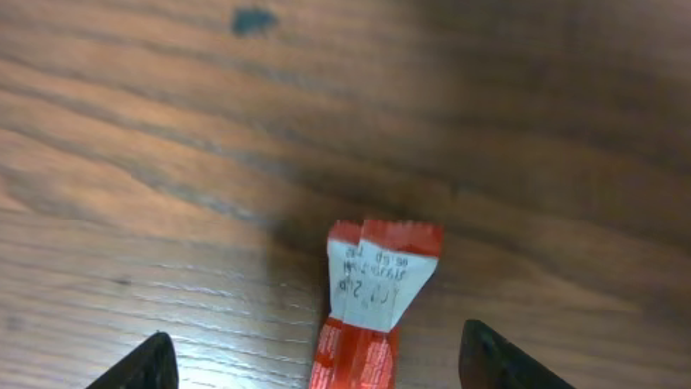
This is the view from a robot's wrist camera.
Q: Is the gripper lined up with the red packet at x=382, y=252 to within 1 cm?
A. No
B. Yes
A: A
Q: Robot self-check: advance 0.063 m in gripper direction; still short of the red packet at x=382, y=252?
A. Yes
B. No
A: B
